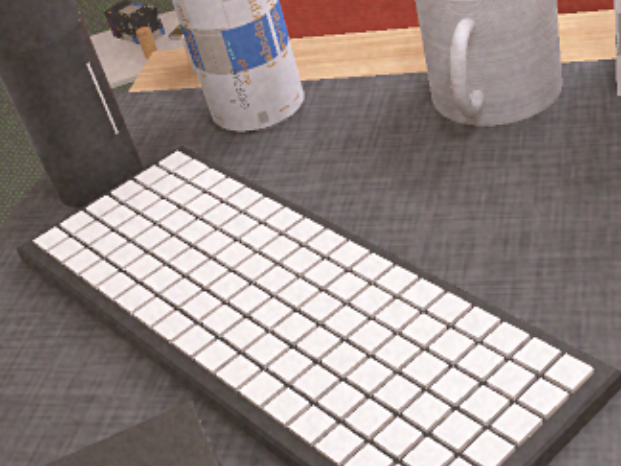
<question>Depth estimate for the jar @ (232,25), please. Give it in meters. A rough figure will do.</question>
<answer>0.65 meters</answer>
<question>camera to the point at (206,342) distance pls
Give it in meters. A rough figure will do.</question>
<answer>0.52 meters</answer>
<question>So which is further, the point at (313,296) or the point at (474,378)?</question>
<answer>the point at (313,296)</answer>
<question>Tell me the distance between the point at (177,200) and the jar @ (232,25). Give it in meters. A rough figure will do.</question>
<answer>0.12 meters</answer>
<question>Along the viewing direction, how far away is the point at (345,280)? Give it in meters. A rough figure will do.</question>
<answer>0.53 meters</answer>
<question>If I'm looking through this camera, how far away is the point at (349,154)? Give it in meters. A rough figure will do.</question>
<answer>0.66 meters</answer>
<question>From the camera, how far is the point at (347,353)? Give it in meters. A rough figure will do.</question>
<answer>0.49 meters</answer>
